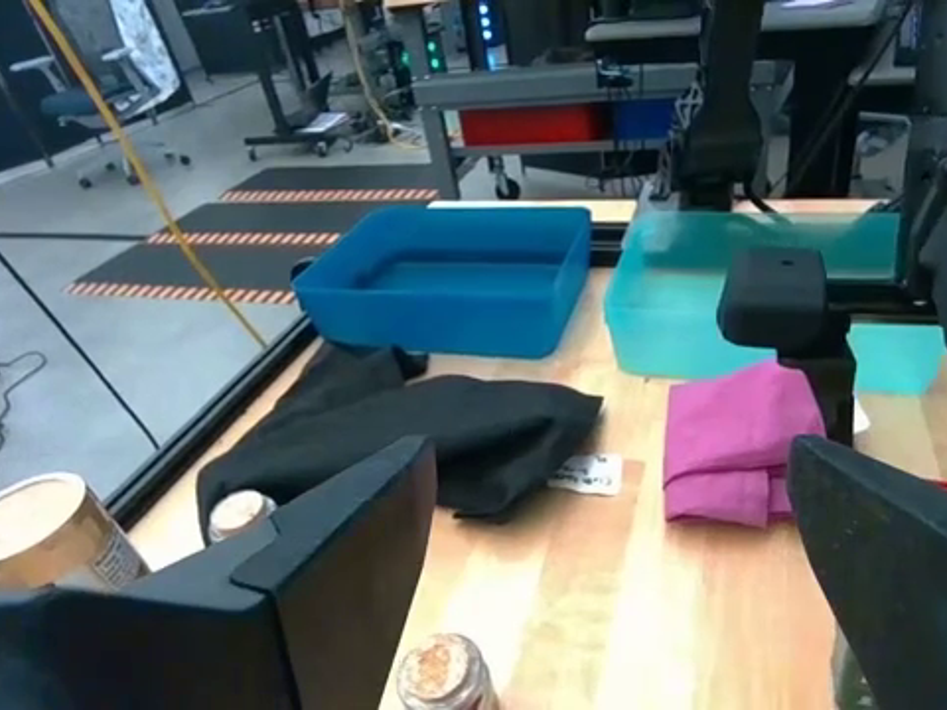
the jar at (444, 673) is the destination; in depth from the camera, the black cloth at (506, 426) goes closer
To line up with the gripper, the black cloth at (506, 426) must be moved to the right in this image.
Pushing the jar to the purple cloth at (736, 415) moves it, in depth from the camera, farther
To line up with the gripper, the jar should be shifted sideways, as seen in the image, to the right.
